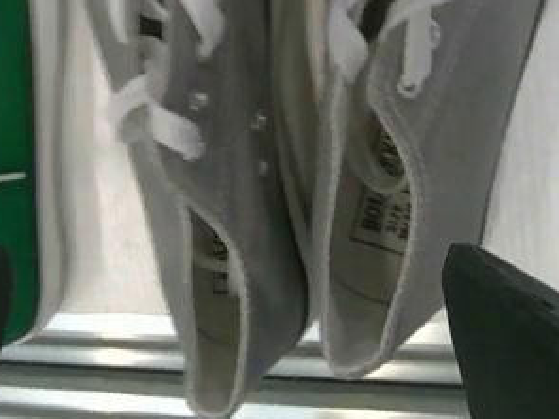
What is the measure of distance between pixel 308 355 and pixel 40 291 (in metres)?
0.126

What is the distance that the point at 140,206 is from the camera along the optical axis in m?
0.337

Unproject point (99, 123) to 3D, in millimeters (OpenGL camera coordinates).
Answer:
(-82, 39, -332)

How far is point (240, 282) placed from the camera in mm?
256

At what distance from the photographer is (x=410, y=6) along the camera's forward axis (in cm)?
21.1

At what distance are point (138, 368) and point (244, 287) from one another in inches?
5.20

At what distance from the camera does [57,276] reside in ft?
1.127

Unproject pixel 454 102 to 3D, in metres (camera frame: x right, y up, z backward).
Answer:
(0.055, 0.034, -0.235)

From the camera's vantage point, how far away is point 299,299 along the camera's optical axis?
29.3 centimetres

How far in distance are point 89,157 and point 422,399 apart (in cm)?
18.3

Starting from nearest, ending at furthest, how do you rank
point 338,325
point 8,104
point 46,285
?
point 338,325 < point 8,104 < point 46,285

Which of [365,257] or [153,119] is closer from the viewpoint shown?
[153,119]

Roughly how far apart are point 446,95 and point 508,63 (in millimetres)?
30

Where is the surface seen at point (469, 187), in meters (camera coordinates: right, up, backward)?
(0.064, 0.008, -0.255)

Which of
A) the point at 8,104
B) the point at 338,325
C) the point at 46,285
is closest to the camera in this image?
the point at 338,325

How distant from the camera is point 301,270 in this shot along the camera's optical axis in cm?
29.2

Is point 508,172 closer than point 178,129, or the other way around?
point 178,129

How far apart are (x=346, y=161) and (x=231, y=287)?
0.223 feet

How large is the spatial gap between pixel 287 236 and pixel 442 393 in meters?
0.105

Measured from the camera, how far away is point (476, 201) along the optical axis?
0.856 ft

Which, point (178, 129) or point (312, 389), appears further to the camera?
point (312, 389)

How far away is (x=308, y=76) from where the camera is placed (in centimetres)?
30.1

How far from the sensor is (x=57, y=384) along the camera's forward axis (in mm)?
379
